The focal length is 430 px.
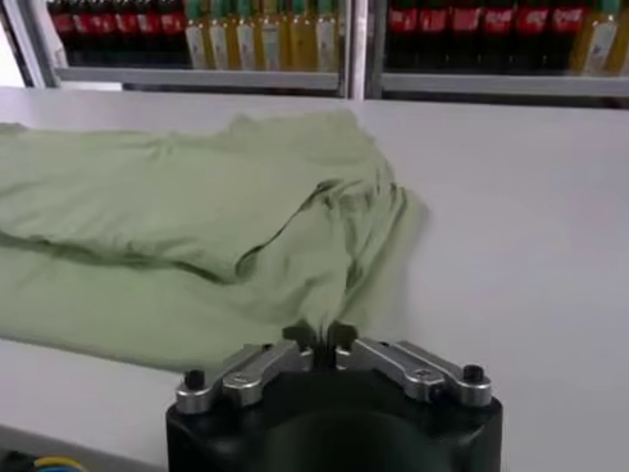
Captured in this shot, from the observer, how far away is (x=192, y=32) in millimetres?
1127

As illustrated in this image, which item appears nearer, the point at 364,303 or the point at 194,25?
the point at 364,303

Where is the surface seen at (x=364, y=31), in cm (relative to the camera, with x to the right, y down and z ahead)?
(10.9, -44.6, 93.1)

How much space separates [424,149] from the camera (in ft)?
1.634

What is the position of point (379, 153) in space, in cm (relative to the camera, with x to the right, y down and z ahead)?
(7.2, -9.1, 47.3)

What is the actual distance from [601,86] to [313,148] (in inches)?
32.41

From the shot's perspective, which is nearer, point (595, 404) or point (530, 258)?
point (595, 404)

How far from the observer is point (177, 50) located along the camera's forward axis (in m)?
1.181

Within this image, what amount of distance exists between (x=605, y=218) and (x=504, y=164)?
0.120m

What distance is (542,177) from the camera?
1.422 feet

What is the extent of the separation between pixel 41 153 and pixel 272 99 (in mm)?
333

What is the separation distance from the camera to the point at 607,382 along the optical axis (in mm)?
227

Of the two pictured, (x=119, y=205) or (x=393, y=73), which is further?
(x=393, y=73)

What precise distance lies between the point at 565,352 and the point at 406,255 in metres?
0.122

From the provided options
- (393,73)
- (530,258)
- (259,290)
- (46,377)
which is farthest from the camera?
(393,73)

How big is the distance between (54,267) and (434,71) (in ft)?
3.185

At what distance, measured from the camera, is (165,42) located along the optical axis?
3.839 ft

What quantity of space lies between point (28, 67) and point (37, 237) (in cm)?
117.4

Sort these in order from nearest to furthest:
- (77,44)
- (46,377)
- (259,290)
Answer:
(46,377) → (259,290) → (77,44)

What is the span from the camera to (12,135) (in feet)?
1.805

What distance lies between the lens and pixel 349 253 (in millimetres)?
308

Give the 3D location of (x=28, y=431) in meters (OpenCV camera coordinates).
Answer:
(-0.141, 0.096, 0.205)

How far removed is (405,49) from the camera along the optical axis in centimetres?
103.8
